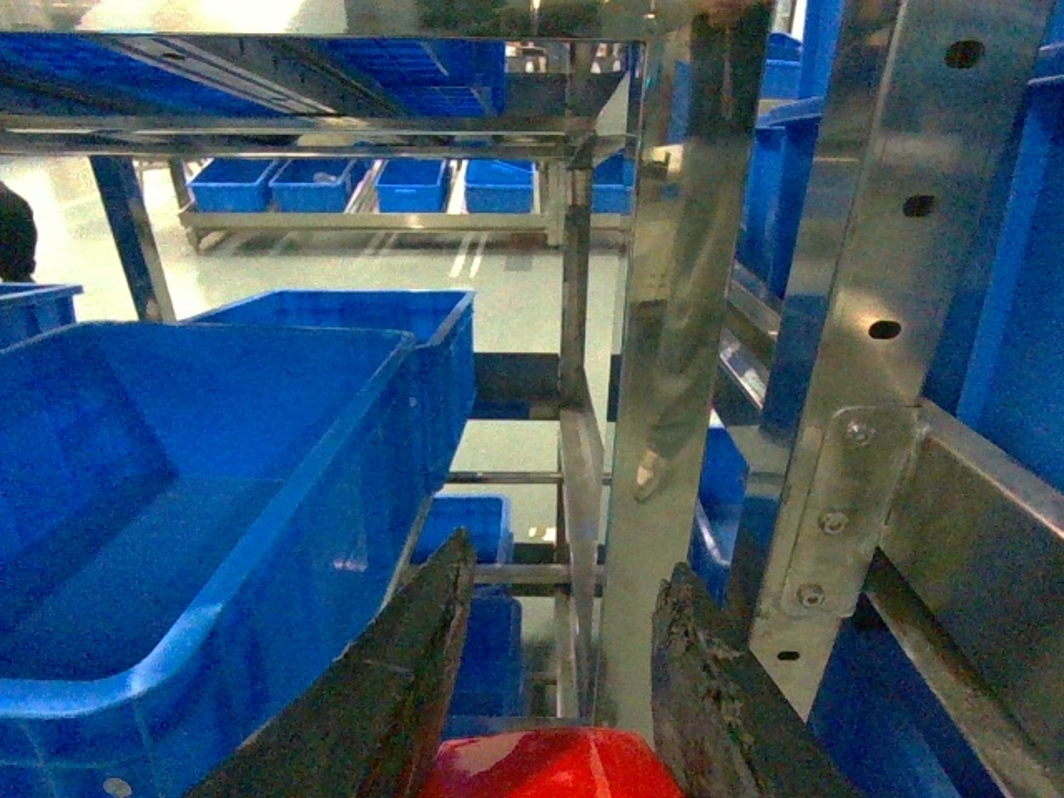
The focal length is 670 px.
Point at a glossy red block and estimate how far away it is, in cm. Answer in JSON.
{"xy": [549, 767], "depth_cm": 7.8}
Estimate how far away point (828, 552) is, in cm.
32.3
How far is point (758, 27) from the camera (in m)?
0.191
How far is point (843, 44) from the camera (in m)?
0.241
